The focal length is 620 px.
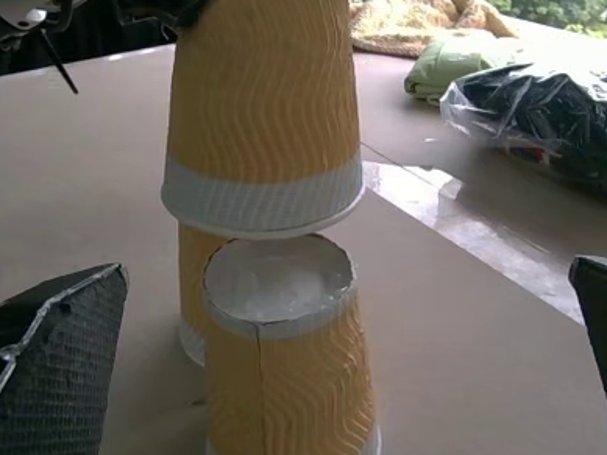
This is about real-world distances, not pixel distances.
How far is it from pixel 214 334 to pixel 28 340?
13.7cm

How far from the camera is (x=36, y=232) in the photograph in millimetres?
392

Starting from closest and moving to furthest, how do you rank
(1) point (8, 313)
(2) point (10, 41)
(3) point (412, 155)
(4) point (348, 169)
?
1. (1) point (8, 313)
2. (4) point (348, 169)
3. (2) point (10, 41)
4. (3) point (412, 155)

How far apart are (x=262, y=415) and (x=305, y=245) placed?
5.8cm

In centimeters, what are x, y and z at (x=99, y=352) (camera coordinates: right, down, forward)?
(-2.9, 1.8, 8.9)

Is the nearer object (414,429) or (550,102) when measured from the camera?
(414,429)

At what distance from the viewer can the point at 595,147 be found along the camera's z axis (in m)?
0.379

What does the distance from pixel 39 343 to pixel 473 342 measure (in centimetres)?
23.2

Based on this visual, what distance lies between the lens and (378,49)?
0.717 m

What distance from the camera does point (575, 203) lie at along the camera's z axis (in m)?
0.381

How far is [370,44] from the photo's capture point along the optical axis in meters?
0.723

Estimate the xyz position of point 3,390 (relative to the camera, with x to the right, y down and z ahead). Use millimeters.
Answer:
(-31, 17, 63)

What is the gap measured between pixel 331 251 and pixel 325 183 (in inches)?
1.09

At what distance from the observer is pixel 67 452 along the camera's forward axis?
0.075 m

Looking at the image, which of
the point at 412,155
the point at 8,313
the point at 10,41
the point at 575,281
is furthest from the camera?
the point at 412,155

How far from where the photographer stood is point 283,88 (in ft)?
0.594

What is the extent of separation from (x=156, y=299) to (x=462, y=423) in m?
0.165

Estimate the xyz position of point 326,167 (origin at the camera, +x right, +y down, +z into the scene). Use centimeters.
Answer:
(0.7, -1.9, 19.3)

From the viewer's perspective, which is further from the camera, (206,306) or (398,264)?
(398,264)

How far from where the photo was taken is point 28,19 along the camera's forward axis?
317 mm

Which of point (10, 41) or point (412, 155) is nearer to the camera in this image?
point (10, 41)

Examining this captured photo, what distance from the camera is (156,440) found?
238 mm
